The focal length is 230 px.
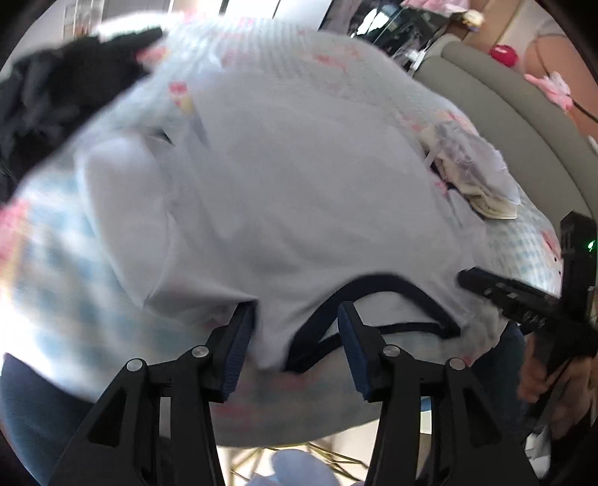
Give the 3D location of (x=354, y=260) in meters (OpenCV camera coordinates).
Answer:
(0.053, 0.012, 0.194)

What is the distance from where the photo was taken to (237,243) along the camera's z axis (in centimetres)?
16.2

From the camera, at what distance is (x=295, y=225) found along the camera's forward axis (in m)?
0.189

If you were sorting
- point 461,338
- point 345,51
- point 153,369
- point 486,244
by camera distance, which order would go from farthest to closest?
point 345,51, point 486,244, point 461,338, point 153,369

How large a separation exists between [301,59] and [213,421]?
0.831 metres

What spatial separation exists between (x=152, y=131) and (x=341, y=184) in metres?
0.225

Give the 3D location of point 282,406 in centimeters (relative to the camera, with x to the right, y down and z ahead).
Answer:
(-0.7, 10.4, 12.5)

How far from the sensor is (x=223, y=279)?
143 millimetres

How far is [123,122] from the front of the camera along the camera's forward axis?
20.2 cm

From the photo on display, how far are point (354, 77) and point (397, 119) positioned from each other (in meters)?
0.262

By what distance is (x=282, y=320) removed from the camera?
5.87 inches

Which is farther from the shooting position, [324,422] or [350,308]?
[324,422]

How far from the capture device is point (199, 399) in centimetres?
5.2

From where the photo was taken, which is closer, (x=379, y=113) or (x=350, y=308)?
(x=350, y=308)

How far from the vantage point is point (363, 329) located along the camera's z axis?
0.293 ft

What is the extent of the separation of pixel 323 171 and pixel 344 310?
0.567 feet

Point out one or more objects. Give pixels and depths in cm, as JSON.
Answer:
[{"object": "pale shirt", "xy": [284, 194], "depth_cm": 20.3}]

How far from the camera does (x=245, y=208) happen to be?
0.180 meters
